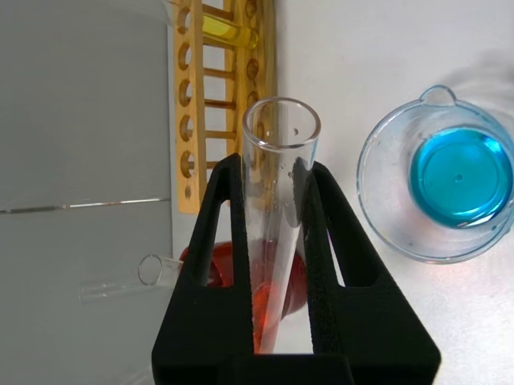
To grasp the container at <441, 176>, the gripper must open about 10.0 cm.
